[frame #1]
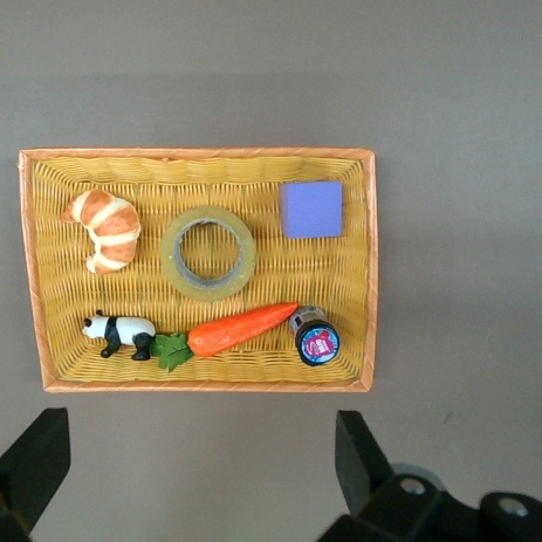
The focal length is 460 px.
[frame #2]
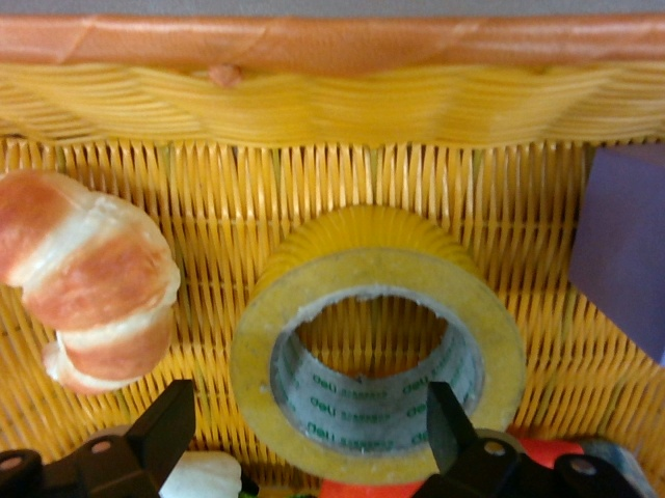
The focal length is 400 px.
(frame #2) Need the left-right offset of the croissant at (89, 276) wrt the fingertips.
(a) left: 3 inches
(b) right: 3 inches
a

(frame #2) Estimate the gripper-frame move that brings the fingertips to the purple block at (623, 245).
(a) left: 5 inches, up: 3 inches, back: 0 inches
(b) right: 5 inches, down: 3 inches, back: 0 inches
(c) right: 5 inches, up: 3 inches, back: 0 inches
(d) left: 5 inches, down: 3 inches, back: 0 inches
c

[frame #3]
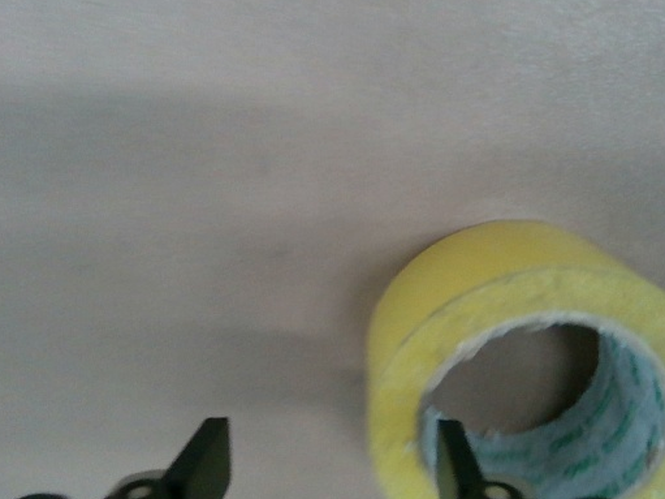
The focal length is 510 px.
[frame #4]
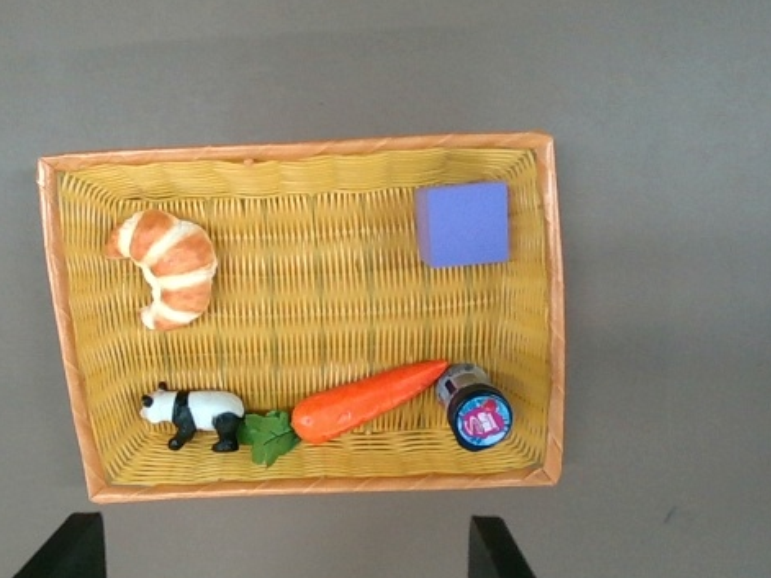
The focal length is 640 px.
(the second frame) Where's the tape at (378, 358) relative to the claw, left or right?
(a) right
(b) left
a

